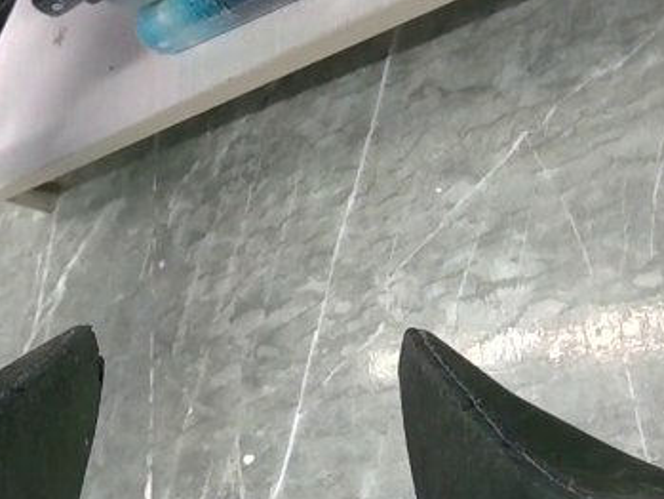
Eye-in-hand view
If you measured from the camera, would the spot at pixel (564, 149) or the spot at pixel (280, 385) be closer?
the spot at pixel (564, 149)

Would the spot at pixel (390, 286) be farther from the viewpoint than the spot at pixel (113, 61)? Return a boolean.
false

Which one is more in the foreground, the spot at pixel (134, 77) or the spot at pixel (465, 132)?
the spot at pixel (465, 132)

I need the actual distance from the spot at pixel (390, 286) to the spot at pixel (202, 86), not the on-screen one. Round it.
14 centimetres

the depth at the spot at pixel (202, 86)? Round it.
37 centimetres

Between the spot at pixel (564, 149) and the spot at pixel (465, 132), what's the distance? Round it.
5 centimetres

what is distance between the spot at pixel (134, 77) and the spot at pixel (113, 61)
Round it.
3 centimetres

